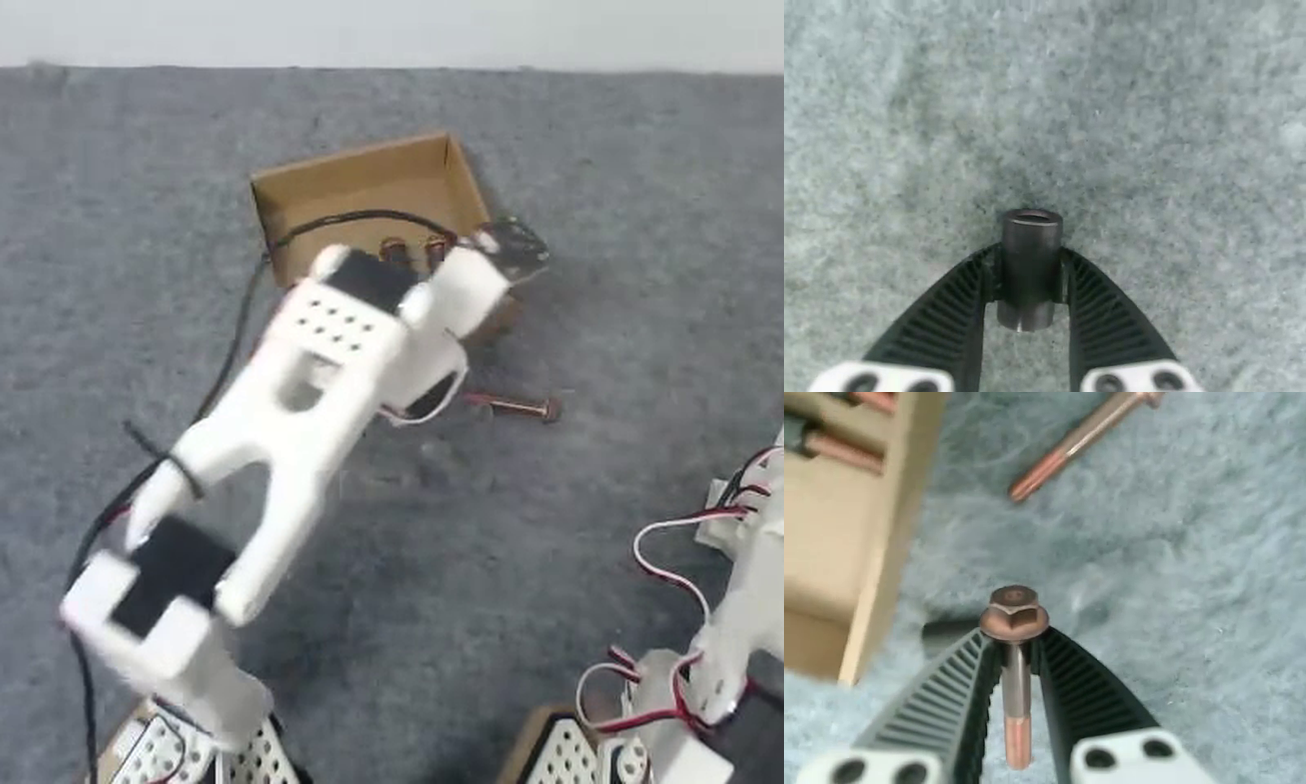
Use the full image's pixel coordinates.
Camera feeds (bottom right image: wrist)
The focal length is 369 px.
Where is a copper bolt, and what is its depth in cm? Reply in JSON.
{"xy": [1016, 678], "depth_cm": 12.2}
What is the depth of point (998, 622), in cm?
11.4
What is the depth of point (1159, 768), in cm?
7.0
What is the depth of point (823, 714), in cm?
21.6
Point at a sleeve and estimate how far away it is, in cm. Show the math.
Position in the image: (940, 632)
Edge pixels: (923, 644), (965, 615)
Size in the image = sqrt((965 - 923)**2 + (644 - 615)**2) = 51 px
Actual size ~ 2.4 cm
Distance from the camera = focal length * actual size / size in the image = 369 * 2.4 / 51 = 17.4 cm
